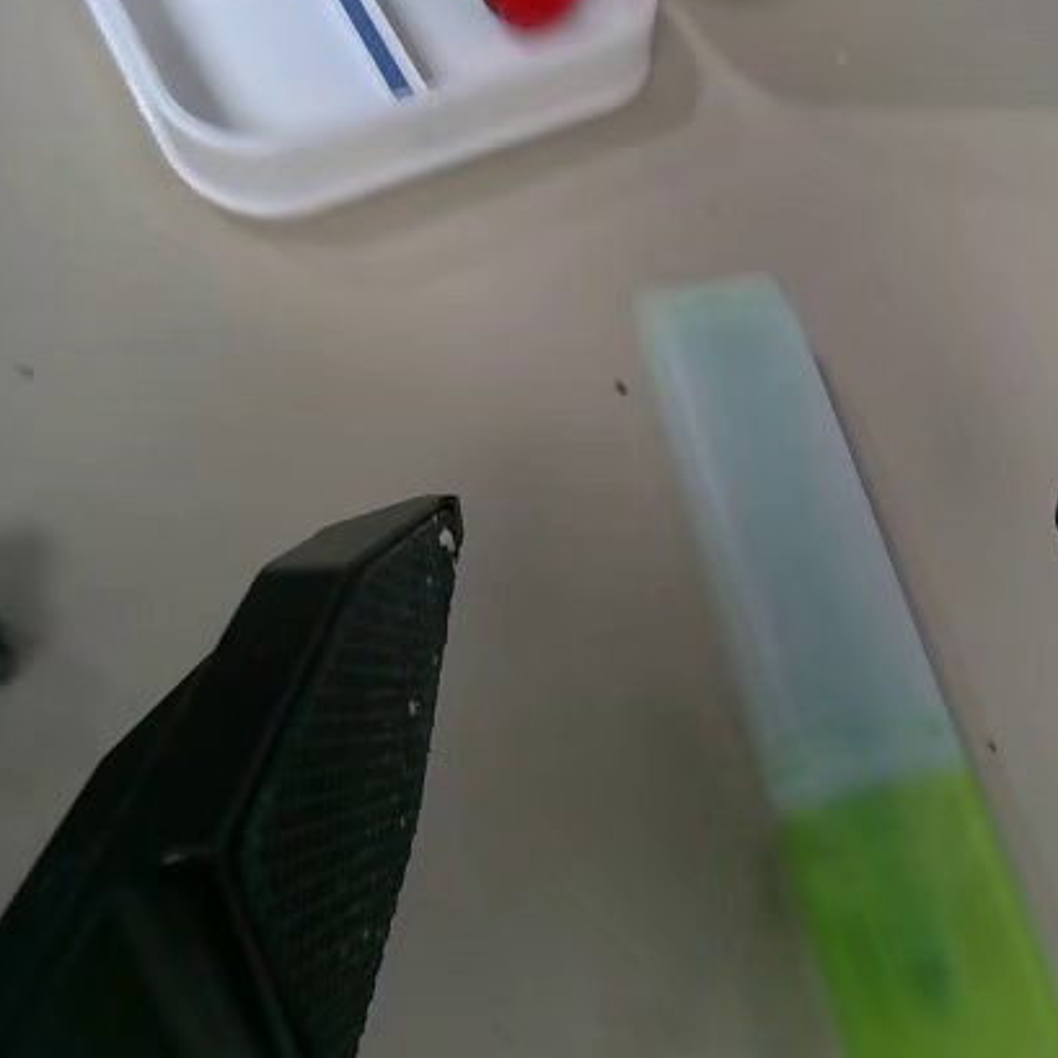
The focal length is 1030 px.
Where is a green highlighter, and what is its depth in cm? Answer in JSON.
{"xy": [911, 904], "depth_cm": 13.8}
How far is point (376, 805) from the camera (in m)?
0.075
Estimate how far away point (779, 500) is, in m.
0.162
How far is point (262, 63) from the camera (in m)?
0.177
